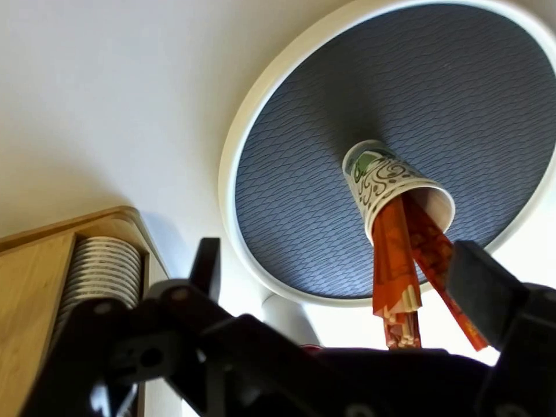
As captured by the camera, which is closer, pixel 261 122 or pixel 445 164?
pixel 261 122

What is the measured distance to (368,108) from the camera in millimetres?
485

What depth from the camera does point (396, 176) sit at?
421 mm

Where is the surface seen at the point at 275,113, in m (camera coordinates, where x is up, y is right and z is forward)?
(0.104, -0.003, 0.463)

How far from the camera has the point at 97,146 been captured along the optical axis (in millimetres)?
459

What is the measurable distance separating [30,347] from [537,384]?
39.1 centimetres

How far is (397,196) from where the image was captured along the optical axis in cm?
41.3

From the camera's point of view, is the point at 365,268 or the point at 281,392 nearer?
the point at 281,392

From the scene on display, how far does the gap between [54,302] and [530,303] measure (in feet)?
1.311

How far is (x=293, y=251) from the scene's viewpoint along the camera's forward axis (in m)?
0.578

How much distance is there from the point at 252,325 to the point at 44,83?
0.417 m

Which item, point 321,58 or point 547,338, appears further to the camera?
point 321,58

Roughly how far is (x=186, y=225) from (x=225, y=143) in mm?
130

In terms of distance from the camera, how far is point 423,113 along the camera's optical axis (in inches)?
19.87

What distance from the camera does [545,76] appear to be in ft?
1.676

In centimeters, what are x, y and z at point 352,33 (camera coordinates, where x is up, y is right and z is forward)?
(17.7, 7.4, 43.3)

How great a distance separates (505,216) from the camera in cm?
62.7

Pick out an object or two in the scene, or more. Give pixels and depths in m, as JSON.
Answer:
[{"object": "white counter", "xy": [54, 116], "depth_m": 0.431}, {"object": "patterned paper cup", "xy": [380, 176], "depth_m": 0.433}]
